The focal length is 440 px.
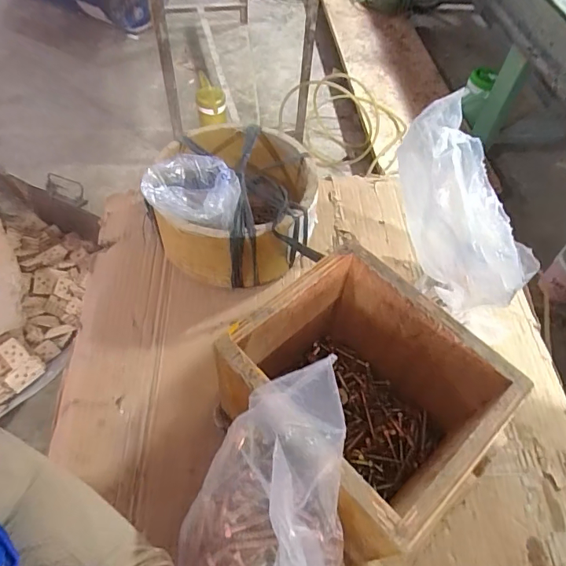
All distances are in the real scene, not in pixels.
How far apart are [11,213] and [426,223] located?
1.702m

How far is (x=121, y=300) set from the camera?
0.615 metres

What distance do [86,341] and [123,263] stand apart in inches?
5.42

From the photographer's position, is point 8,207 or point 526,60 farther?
point 526,60

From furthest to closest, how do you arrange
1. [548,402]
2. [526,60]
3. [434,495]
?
[526,60], [548,402], [434,495]

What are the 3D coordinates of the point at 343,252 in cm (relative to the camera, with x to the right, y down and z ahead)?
(6.1, -3.1, 44.7)

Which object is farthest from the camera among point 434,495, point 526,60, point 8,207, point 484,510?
point 526,60

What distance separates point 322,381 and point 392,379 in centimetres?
23.2

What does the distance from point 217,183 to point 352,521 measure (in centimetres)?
41.4

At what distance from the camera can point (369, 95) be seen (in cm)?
241.7

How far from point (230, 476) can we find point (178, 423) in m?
0.187

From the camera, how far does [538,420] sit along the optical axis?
54.0cm

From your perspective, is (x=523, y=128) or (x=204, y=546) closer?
(x=204, y=546)

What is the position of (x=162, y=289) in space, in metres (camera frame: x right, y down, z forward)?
(-0.170, 0.009, 0.626)

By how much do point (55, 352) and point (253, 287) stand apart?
97.5 centimetres

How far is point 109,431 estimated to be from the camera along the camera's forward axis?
0.507m

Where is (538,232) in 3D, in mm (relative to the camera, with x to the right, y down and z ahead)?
(1125, -224, 1954)

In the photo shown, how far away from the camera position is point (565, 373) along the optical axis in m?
1.556

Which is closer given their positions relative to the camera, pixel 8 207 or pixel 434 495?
pixel 434 495

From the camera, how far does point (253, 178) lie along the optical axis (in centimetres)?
60.7

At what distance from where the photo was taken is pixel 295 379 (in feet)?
1.075

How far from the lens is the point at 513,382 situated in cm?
37.3

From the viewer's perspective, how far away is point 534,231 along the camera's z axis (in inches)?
77.32
